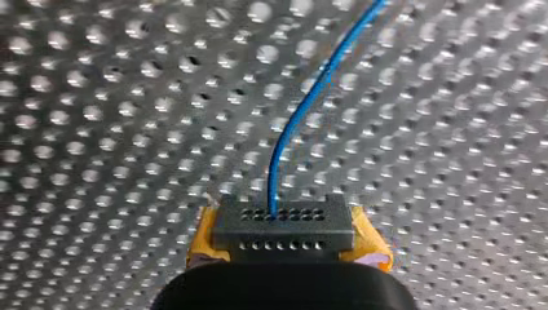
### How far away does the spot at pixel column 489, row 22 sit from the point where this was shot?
18.7 cm.

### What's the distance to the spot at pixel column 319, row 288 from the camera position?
7.8 cm.

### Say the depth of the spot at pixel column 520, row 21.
18.6 cm.

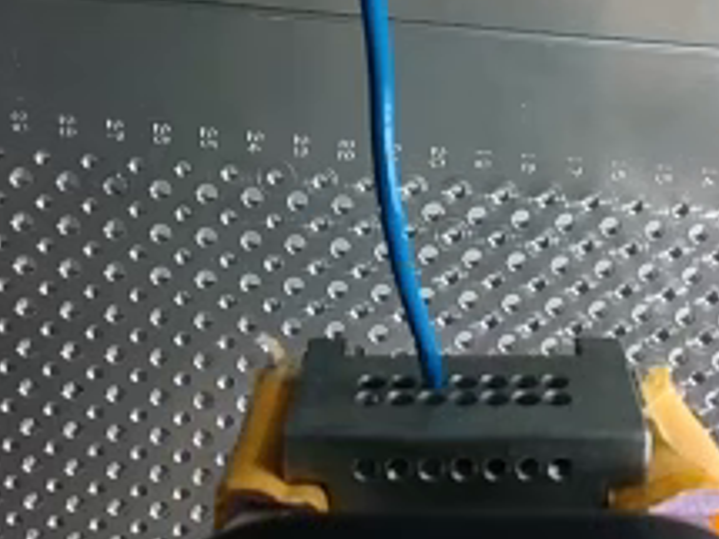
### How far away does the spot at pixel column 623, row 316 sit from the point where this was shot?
45.4 cm.

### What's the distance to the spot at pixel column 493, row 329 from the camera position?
46.1 cm.

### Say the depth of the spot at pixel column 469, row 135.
43.4 cm.

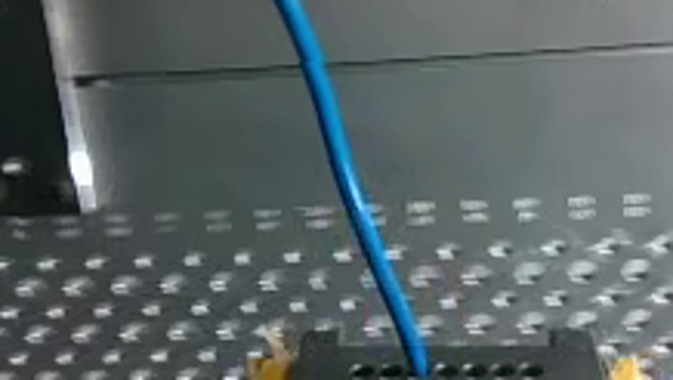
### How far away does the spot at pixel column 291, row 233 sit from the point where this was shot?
36.2 cm.

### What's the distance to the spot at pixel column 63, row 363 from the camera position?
39.2 cm.

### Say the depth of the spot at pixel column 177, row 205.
36.8 cm.

